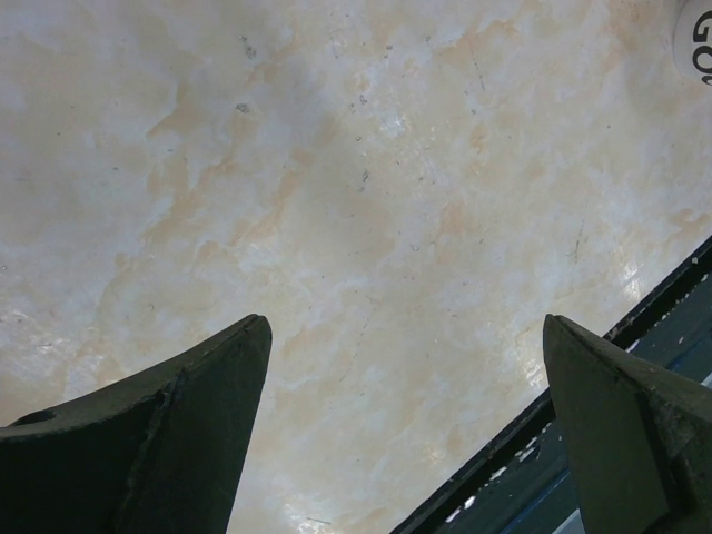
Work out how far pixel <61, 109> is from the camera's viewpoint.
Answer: Around 201 millimetres.
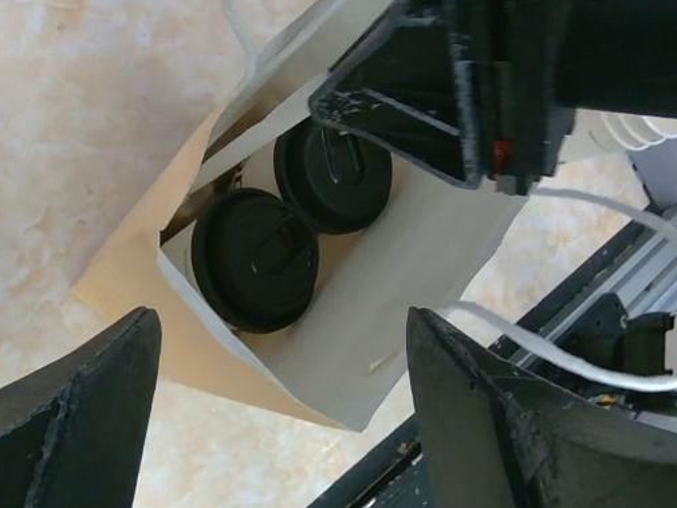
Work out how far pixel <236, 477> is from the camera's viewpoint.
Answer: Around 457 millimetres.
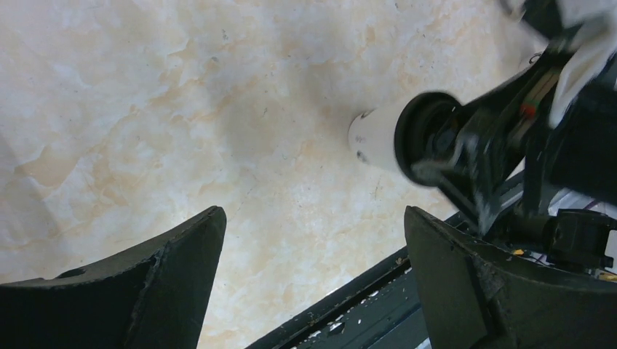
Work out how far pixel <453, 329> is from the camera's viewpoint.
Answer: Around 97 millimetres.
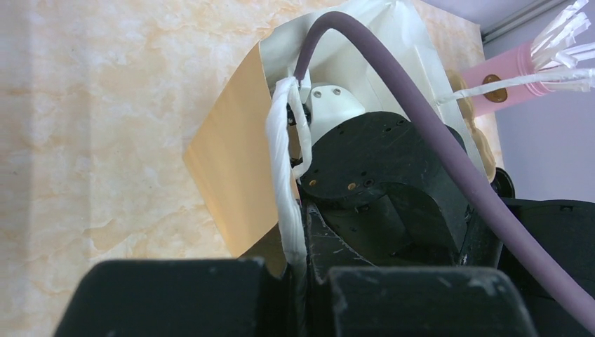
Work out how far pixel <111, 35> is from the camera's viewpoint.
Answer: Around 353 millimetres.
